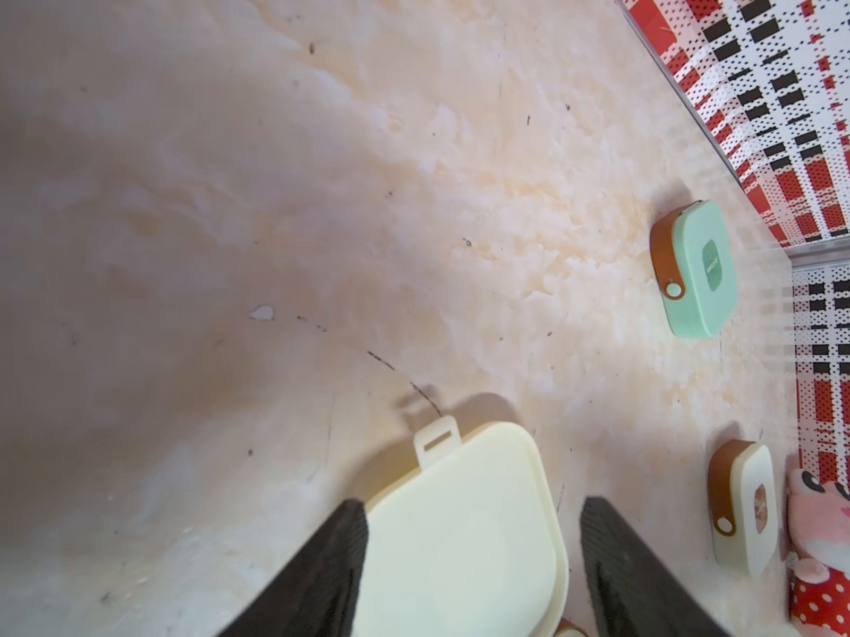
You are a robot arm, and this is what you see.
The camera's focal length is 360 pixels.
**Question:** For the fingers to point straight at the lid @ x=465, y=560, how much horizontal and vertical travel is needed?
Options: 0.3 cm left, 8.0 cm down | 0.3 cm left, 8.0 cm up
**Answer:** 0.3 cm left, 8.0 cm down

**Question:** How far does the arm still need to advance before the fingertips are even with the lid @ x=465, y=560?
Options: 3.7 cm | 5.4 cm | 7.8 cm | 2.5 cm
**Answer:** 3.7 cm

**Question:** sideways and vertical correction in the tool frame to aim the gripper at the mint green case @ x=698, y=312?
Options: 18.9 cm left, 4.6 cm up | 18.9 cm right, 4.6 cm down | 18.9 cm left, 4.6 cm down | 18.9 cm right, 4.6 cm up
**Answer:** 18.9 cm right, 4.6 cm down

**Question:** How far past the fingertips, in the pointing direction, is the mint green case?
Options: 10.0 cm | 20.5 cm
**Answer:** 20.5 cm

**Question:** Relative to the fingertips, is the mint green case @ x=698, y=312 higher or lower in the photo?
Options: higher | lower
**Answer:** higher

